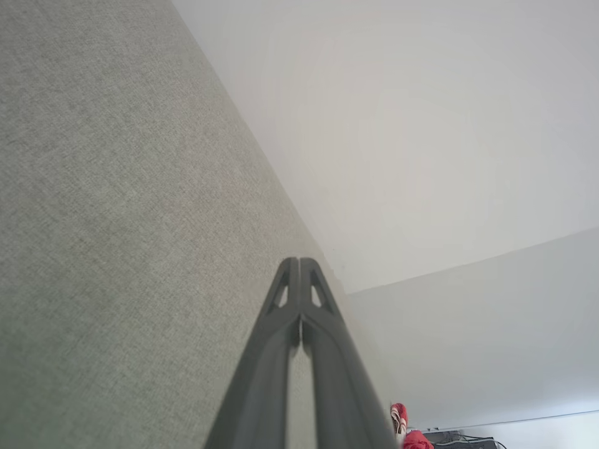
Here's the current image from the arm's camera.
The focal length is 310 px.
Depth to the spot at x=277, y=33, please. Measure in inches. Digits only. 20.2
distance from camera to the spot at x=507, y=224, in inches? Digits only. 25.9
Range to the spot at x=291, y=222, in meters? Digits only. 0.401
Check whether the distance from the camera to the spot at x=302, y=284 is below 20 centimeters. Yes
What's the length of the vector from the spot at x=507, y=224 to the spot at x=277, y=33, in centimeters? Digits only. 60.9
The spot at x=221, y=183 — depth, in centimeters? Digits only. 27.3
